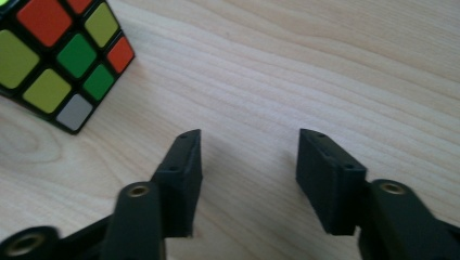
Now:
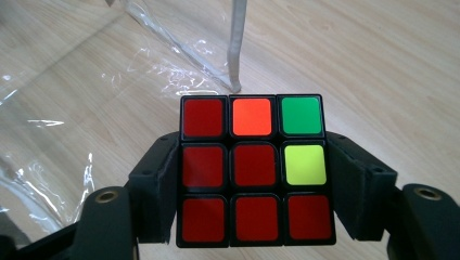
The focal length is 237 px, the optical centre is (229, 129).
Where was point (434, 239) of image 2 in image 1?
on the gripper
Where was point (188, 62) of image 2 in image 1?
out of view
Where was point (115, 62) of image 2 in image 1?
out of view
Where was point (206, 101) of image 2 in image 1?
moved
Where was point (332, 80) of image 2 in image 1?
out of view
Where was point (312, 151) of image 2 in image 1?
moved
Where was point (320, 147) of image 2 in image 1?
moved
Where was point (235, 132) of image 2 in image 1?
moved
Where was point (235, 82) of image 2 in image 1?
out of view
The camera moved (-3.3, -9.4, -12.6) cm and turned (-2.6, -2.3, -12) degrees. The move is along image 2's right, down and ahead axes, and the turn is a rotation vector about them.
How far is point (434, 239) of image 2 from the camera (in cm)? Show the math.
Match in image 1: it moves with the camera, so can't triangulate
Depth ≈ 4.9 cm
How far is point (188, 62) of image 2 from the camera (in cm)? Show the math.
Match in image 1: out of view, so can't triangulate
Depth ≈ 29.7 cm
